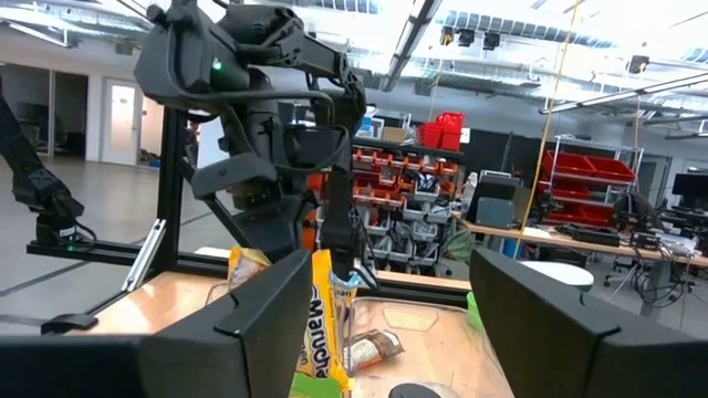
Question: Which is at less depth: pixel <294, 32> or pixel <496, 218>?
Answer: Pixel <294, 32>.

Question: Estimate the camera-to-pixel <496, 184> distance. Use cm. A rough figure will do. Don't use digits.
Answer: Two hundred thirty-two centimetres.

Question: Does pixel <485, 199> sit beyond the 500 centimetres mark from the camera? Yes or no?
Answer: No.

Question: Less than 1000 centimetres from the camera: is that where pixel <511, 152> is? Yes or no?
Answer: Yes.

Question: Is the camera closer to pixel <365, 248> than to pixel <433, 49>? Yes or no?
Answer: Yes.

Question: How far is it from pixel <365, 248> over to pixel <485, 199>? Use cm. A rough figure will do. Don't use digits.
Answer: One hundred seventy-seven centimetres.

